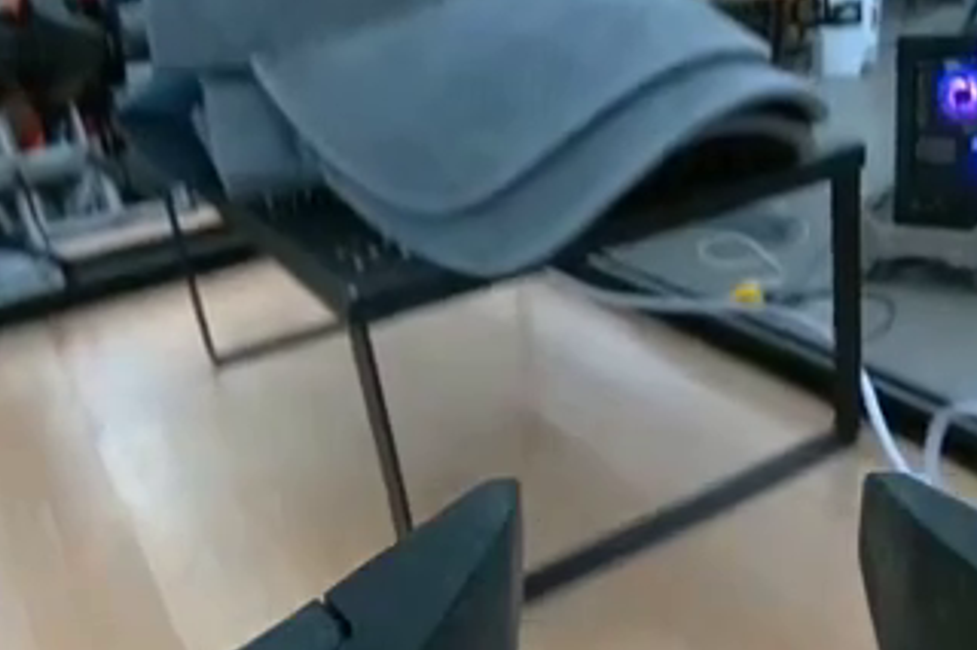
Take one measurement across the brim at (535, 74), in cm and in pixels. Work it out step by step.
Actual span ≈ 14.6 cm
Opposite edges: (308, 147), (724, 15)
Span in the image = √((724 − 308)² + (147 − 15)²) = 436 px
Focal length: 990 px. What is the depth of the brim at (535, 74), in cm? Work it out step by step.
Distance = focal length × actual span / span in the image = 990 × 14.6 / 436 = 33.2 cm
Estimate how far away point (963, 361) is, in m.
2.39
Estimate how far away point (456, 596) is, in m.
0.07
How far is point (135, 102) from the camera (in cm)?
43.4
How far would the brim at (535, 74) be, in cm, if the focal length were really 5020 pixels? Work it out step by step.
Distance = focal length × actual span / span in the image = 5020 × 14.6 / 436 = 168.1 cm
